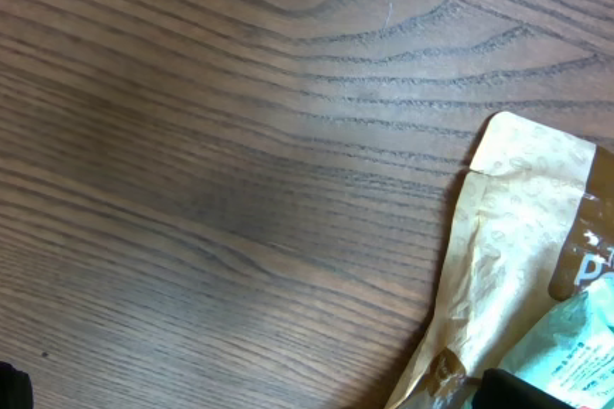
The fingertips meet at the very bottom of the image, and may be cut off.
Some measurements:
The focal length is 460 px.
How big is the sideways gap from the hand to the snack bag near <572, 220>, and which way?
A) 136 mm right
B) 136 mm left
A
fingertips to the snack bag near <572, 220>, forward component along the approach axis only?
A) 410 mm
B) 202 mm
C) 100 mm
C
